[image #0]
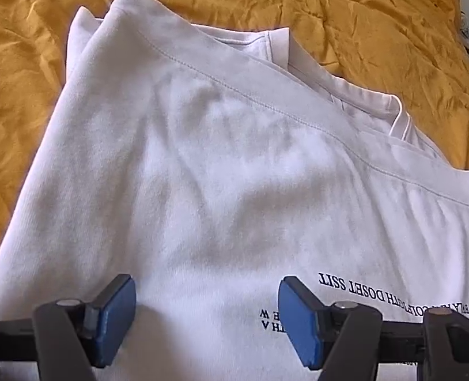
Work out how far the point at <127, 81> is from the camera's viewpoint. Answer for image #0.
about 23.7 cm
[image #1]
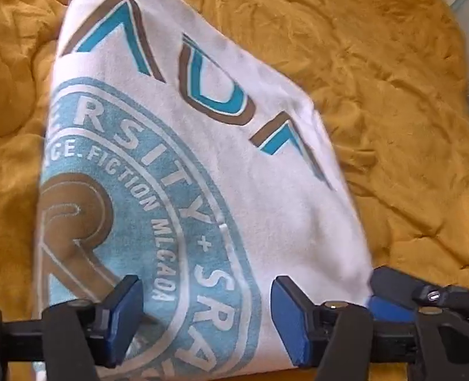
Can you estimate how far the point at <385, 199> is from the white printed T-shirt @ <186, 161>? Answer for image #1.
about 29.3 cm
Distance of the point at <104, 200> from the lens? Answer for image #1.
about 15.9 cm
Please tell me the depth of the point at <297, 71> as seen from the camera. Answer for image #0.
about 38.1 cm
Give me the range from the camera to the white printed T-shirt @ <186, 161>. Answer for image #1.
about 20.3 cm
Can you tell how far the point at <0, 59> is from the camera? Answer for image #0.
about 20.4 cm
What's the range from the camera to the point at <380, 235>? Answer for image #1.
about 37.8 cm
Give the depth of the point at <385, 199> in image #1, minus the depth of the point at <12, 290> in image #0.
30.6 cm
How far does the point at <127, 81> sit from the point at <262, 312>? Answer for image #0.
about 14.7 cm
